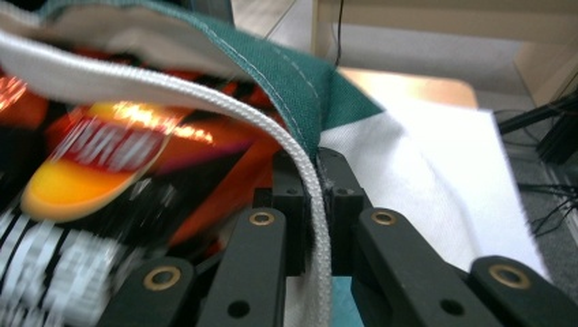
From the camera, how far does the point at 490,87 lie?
1.640 m

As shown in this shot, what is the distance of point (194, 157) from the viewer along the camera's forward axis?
10.6cm

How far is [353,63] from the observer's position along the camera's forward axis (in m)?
1.861

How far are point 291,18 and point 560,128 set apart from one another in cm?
188.5

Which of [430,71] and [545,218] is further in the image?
[430,71]

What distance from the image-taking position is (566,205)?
1055mm

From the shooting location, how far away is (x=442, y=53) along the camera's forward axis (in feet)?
6.298

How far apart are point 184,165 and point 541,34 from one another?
1678 mm

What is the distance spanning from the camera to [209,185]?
10.7 centimetres

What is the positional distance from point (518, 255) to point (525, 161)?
126.5 cm

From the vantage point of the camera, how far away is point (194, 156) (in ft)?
0.347

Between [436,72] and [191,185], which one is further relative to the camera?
[436,72]

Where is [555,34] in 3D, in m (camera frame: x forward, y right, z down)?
(1.230, 1.114, -0.536)

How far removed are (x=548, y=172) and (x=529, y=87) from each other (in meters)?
0.705

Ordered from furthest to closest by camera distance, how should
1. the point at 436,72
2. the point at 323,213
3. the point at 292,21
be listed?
the point at 292,21 → the point at 436,72 → the point at 323,213

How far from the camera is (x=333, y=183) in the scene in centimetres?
8.5

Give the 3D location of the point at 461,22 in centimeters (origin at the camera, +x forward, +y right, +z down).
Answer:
(129.0, 75.9, -61.7)

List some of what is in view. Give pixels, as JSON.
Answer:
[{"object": "white strap", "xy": [205, 102]}]
